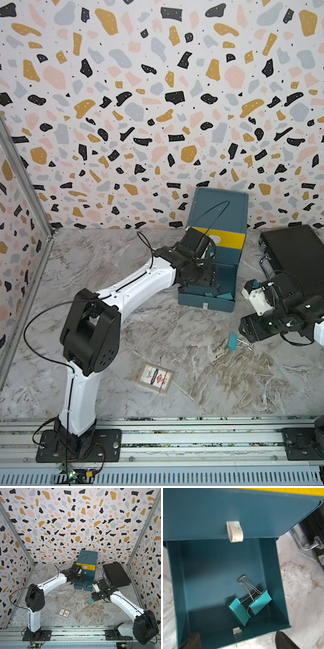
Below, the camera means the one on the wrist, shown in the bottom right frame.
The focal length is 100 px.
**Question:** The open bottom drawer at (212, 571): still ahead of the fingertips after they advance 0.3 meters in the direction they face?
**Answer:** no

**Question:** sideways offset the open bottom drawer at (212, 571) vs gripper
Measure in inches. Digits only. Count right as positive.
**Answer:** -2.1

